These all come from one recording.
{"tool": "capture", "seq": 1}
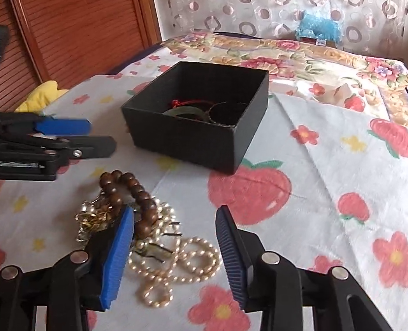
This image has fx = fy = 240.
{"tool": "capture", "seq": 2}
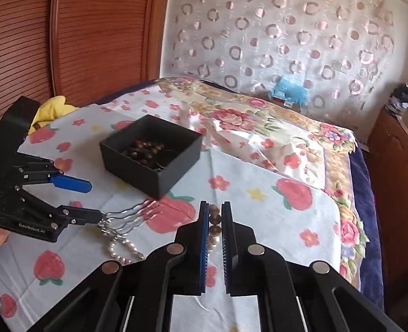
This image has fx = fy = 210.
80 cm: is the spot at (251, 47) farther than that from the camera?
Yes.
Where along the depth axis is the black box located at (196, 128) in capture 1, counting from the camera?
About 20.9 cm.
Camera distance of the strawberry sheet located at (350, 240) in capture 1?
About 16.7 cm.
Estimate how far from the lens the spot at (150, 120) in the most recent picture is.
About 39.3 cm.
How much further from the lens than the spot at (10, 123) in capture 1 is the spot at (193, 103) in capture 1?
About 16.3 cm.
